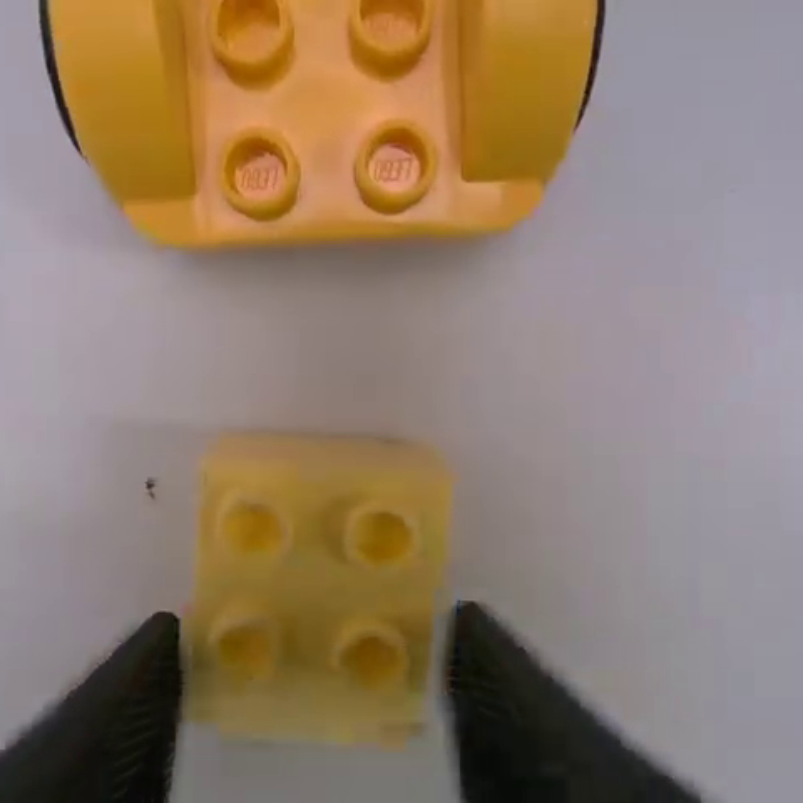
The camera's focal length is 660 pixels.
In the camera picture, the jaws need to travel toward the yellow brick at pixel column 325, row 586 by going up.
